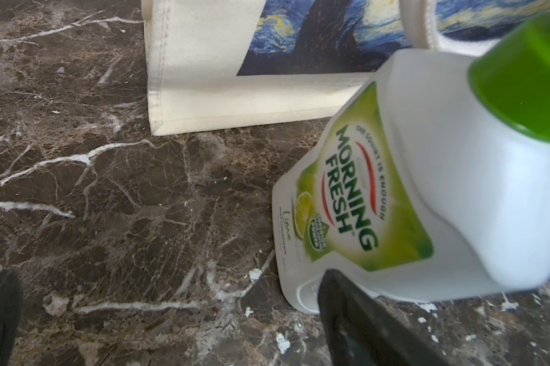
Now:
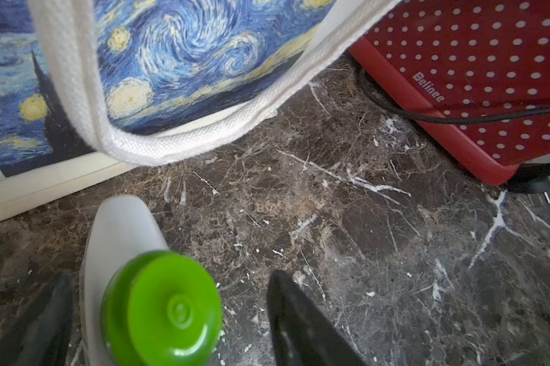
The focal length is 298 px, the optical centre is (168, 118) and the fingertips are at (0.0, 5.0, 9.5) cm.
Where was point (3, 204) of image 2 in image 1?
[205, 118]
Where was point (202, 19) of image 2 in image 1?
out of view
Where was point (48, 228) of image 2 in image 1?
[240, 148]
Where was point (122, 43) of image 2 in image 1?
out of view
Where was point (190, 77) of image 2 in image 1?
out of view
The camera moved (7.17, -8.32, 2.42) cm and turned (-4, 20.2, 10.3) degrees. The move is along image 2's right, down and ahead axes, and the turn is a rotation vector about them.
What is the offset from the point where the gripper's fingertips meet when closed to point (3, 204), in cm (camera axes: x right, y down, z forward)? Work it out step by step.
In image 1: (205, 118)
Lens distortion: small
Corrected for the turn = (205, 118) rotated by (4, -20.2, -10.3) degrees = (96, 100)
Parallax in y = 100 − 204 = -104 px
Pixels from centre = 100 − 118 = -18 px
Depth = (focal length × move down − pixels from centre × move ahead) ÷ parallax = (298 × (-8.32) − (-18) × 2.42) ÷ (-104) = (-2479.36 − (-43.56)) ÷ (-104) = -2435.8 ÷ (-104) = 23.4 cm
Right of the camera ≈ -13.0 cm
Down from the camera ≈ 6.4 cm
Offset = (right, down, depth) − fingertips = (-13.0, 6.4, 23.4) − (0.0, 5.0, 9.5) = (-13.0, 1.4, 13.9) cm
Between the fingers? no
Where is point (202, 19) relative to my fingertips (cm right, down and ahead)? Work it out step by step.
In image 1: out of view, so can't triangulate
Depth ≈ 16.9 cm
Right of the camera ≈ 1.9 cm
Down from the camera ≈ -5.3 cm
Offset = (right, down, depth) − fingertips = (1.9, -5.3, 16.9) − (0.0, 5.0, 9.5) = (1.9, -10.3, 7.4) cm
Between the fingers? no
